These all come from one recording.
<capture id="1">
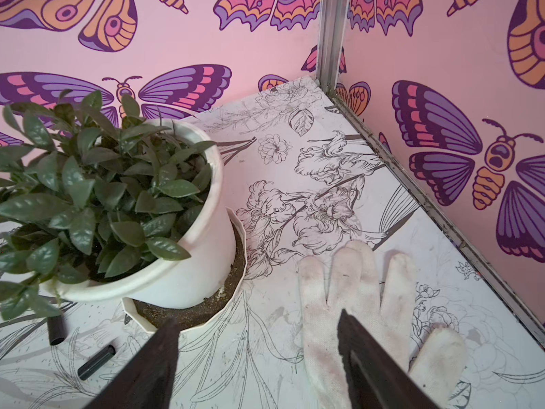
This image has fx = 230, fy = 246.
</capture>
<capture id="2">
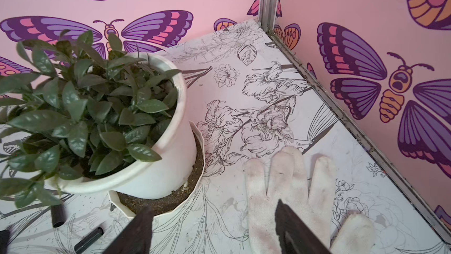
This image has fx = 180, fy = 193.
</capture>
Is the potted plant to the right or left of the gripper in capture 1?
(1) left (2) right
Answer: (1)
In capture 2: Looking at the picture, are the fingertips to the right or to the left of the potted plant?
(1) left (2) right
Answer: (2)
